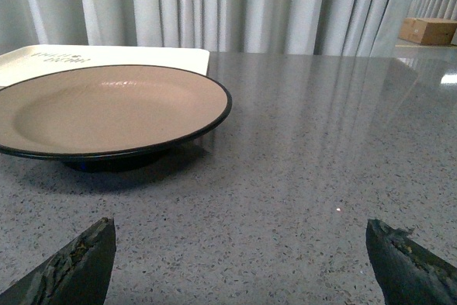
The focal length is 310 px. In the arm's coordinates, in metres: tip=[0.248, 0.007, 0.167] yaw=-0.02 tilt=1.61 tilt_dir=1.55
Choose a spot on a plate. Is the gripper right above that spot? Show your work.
Plate: pixel (111, 112)
Where the gripper would land: below the image
Error right in the image ≈ -0.112 m
Error up in the image ≈ 0.233 m
Image right, in the arm's axes = (cos(yaw), sin(yaw)) = (cos(-0.02), sin(-0.02)) = (1.000, -0.020)
Image up, in the arm's axes = (-sin(yaw), cos(yaw)) = (0.020, 1.000)
Move = error right * image right + error up * image up = -0.112 * (1.000, -0.020) + 0.233 * (0.020, 1.000) = (-0.107, 0.235) m
New position = tip + move = (0.248, 0.007) + (-0.107, 0.235) = (0.141, 0.242) m
Distance to move = sqrt((-0.107)^2 + 0.235^2) = 0.258 m
Lined up (within 0.02 m)? 0.258 >= 0.02, so no
